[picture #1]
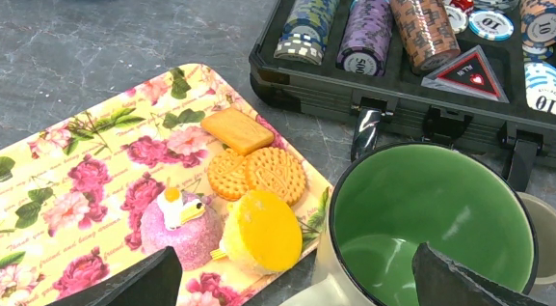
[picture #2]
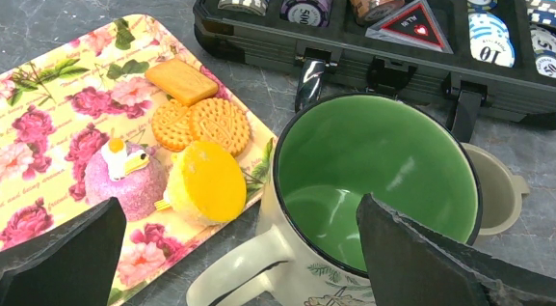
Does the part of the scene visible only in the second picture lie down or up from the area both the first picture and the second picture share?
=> down
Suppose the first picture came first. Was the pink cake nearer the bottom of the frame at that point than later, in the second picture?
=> yes
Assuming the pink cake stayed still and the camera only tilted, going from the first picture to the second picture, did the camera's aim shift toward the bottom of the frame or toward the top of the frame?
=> toward the bottom of the frame
